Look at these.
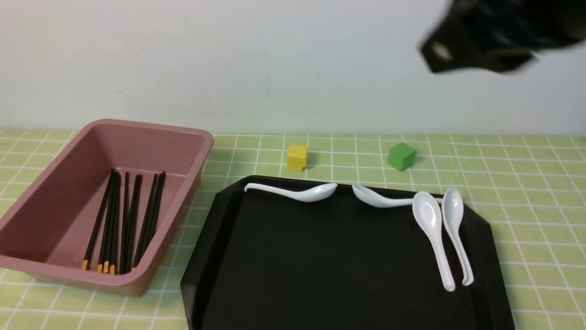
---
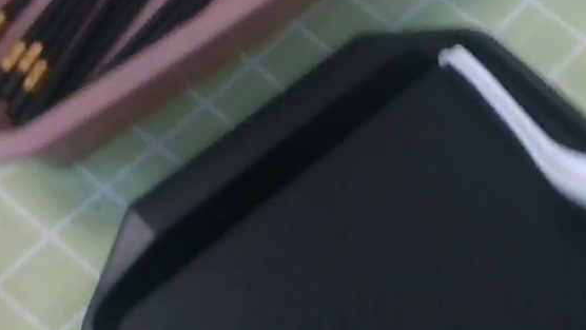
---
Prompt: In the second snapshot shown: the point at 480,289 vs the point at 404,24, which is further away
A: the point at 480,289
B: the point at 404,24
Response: B

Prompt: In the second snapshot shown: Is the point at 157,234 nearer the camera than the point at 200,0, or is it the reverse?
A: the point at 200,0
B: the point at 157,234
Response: B

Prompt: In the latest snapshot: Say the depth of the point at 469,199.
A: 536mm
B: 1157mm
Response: A

